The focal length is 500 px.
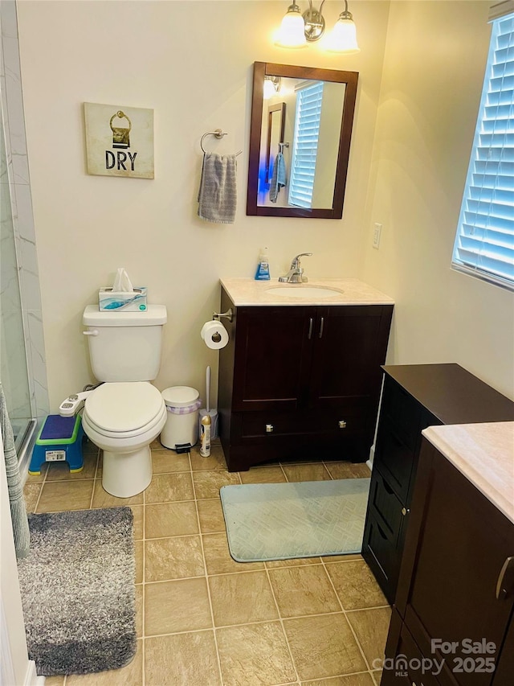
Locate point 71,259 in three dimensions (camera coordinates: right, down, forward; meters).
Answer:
(-0.96, -0.44, 2.63)

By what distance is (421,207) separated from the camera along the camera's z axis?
230 centimetres

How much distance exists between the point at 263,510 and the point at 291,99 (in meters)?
2.07

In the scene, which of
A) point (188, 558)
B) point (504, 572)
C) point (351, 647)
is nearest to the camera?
point (504, 572)

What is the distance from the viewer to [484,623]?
1079 millimetres

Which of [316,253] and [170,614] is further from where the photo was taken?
[316,253]

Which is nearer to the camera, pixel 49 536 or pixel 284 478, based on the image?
pixel 49 536

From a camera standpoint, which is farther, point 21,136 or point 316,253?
point 316,253

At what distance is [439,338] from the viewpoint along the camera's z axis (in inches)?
85.0

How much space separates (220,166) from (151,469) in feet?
5.29

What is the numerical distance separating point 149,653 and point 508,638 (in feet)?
3.92

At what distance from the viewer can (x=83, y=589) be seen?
6.24 ft

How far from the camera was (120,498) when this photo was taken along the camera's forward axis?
96.6 inches

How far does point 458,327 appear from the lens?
2.03m

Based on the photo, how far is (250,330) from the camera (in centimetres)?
243

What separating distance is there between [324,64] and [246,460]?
211cm

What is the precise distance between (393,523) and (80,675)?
3.82 feet

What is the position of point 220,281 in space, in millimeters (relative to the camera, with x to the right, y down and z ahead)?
(-205, -343, 2830)

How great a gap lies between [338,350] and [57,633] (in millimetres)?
1683

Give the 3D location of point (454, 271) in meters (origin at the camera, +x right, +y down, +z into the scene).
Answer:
(0.80, -0.29, 2.05)

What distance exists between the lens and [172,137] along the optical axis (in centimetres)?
256

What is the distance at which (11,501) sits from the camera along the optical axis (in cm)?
143

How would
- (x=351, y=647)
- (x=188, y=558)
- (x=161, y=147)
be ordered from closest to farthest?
(x=351, y=647) < (x=188, y=558) < (x=161, y=147)
